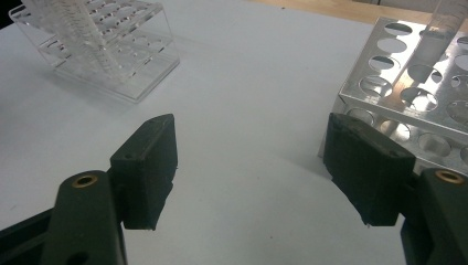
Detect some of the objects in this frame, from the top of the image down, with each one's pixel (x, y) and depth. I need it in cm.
- clear test tube: [448, 17]; 13.7 cm
- clear test tube: [76, 28]; 22.7 cm
- metal test tube rack: [424, 109]; 13.3 cm

